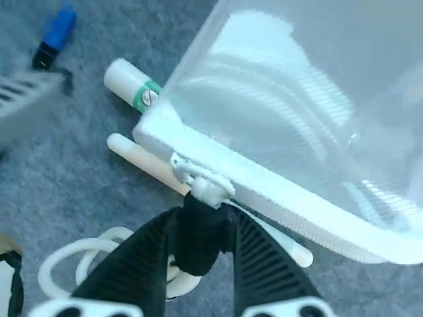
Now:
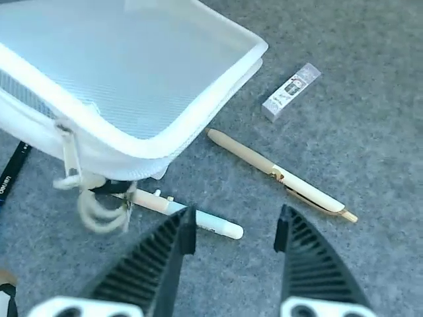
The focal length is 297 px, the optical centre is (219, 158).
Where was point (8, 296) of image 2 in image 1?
[13, 269]
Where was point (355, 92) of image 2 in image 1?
out of view
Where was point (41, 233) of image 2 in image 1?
[54, 200]
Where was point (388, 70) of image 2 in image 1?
out of view
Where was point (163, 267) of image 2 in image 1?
on the gripper
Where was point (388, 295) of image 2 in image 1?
out of view
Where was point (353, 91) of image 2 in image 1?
out of view
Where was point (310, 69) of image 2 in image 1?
out of view
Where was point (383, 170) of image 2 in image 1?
out of view
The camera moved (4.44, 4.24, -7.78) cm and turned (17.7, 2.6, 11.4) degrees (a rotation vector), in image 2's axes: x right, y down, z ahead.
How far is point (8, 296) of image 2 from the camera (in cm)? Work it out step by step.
In image 1: (13, 269)
Lens distortion: small
Without the rotation = (13, 269) rotated by (-17.7, -2.6, -11.4) degrees = (-14, 454)
Parallax in y = 454 - 296 = 158 px
Pixels from centre = 454 - 158 = 296 px
Depth = (focal length · move down - pixels from centre · move ahead) / parallax = (297 · 4.24 - 296 · (-7.78)) / 158 = (1259.28 - (-2302.88)) / 158 = 3562.16 / 158 = 22.5 cm
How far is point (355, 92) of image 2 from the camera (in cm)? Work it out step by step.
In image 1: out of view, so can't triangulate
Depth ≈ 27.3 cm
